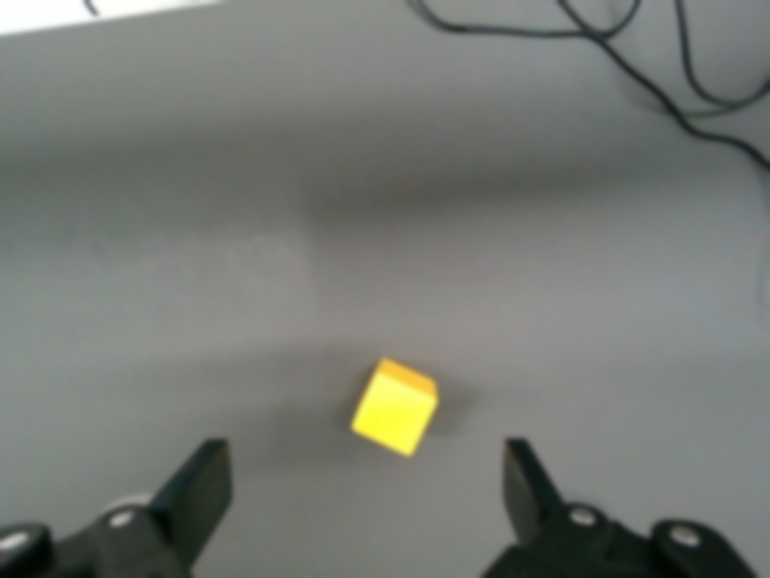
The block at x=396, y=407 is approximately 52 millimetres in width.
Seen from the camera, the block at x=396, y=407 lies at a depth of 345 millimetres.
